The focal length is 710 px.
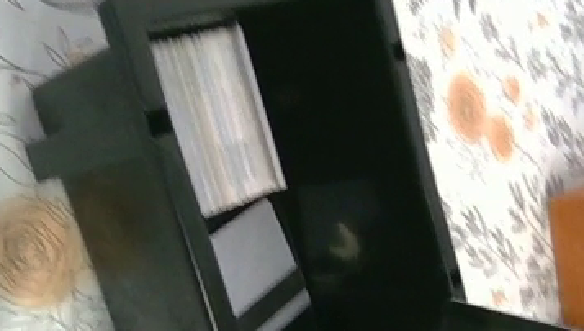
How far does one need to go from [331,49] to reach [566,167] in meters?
0.313

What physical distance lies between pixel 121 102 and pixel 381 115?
4.30 inches

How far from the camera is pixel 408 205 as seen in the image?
27.4 cm

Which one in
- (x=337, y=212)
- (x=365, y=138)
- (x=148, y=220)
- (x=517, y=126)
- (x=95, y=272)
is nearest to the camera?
(x=148, y=220)

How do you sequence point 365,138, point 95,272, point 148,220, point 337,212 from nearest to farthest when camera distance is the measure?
point 148,220, point 95,272, point 365,138, point 337,212

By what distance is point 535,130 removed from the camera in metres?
0.496

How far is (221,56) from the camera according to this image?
0.732 feet

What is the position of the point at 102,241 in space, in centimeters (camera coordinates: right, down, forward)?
(-6.6, 2.6, 23.9)

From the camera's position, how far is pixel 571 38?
549 mm

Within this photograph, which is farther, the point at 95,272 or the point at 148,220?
the point at 95,272

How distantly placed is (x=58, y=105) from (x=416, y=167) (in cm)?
13.0

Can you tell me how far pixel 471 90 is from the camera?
447 millimetres

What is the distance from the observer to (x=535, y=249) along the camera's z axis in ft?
1.573

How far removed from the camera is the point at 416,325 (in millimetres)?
288

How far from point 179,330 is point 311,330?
0.121 m

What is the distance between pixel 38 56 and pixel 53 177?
0.149 feet

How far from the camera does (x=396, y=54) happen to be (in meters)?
0.264

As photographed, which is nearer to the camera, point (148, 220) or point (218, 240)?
point (148, 220)

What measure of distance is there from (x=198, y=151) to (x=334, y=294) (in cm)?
12.8

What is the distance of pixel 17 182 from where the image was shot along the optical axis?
23.7cm

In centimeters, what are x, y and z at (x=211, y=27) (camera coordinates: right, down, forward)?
(-2.5, -4.1, 22.0)

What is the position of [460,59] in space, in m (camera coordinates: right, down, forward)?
(0.100, -0.061, 0.441)

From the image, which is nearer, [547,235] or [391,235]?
[391,235]
